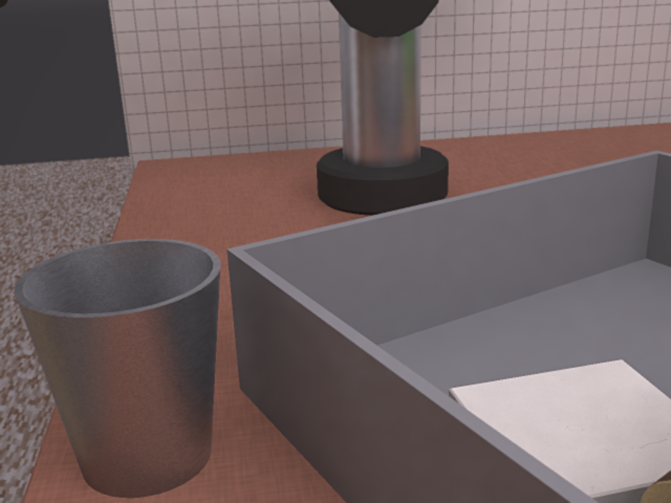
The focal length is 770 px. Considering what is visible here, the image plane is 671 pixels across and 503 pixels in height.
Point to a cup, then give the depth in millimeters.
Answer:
(129, 359), 279 millimeters

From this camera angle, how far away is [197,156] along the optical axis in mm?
839

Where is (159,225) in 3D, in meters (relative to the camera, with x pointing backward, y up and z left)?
(-0.626, 0.021, 0.143)

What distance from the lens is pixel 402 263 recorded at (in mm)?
409

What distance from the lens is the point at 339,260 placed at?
0.387 meters

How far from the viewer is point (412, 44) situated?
24.02 inches

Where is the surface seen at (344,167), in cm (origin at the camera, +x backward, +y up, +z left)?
(-64.1, 7.0, -0.7)

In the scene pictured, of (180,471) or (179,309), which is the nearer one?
(179,309)

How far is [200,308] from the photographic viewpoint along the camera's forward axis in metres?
0.291

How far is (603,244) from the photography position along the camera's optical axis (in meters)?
0.490

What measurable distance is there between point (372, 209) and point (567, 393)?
32.5cm

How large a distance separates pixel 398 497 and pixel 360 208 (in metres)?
0.382

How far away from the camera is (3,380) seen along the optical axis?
2.272 m

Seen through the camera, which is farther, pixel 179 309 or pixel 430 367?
pixel 430 367

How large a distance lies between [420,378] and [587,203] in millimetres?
269

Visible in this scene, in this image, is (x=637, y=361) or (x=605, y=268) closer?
(x=637, y=361)

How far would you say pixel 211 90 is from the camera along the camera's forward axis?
0.839m

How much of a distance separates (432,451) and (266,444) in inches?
4.78
